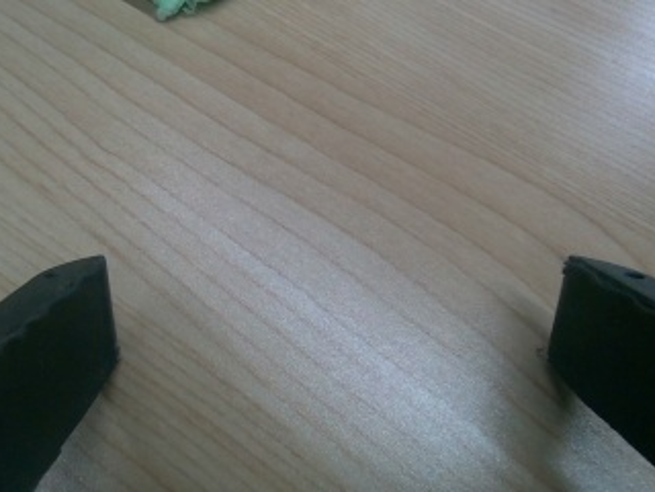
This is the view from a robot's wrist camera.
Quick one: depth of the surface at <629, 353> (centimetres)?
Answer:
about 7.2cm
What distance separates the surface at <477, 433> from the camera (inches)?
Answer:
about 3.7in
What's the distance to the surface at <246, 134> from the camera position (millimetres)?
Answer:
about 122mm
